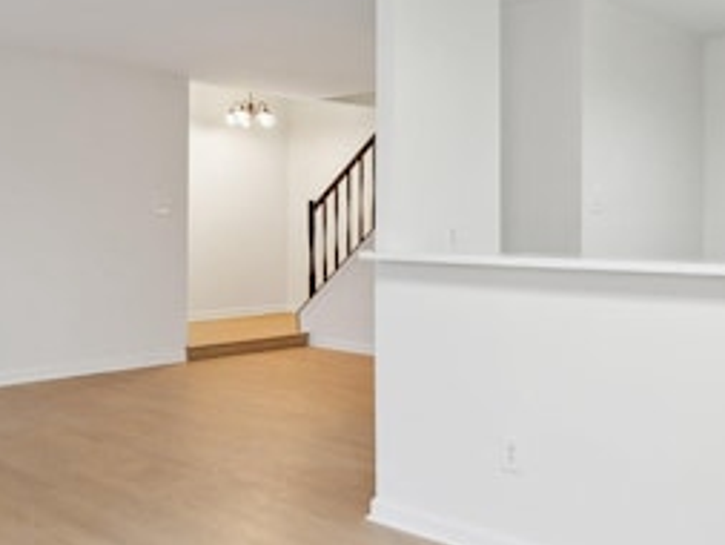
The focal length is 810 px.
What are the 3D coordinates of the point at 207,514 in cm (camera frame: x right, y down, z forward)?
(-66, 101, 343)

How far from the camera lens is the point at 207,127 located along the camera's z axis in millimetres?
9259

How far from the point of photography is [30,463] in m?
4.09

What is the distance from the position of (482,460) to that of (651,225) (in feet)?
8.96

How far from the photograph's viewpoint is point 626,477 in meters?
2.78

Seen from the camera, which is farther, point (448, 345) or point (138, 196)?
point (138, 196)

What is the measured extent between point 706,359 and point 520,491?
842 mm

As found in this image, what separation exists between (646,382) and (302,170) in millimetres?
7567

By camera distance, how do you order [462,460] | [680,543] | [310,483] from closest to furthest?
[680,543], [462,460], [310,483]

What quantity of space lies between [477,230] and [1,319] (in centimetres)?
396

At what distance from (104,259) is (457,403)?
4.28 metres

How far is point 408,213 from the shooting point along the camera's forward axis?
338cm

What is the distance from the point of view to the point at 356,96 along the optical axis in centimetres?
805

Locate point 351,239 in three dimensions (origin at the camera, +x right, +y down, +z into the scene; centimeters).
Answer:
(-16, -38, 916)

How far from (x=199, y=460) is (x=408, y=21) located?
7.92 feet

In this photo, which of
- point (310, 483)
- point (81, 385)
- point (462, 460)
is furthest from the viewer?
point (81, 385)

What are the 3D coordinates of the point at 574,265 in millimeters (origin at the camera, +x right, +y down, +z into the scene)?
(714, -29, 2843)

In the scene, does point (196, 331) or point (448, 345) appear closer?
point (448, 345)

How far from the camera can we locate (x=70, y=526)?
3262mm

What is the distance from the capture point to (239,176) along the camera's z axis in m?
9.60

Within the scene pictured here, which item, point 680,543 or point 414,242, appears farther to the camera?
point 414,242

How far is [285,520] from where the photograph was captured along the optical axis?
3.39 metres

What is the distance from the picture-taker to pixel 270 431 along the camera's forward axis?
4829 millimetres
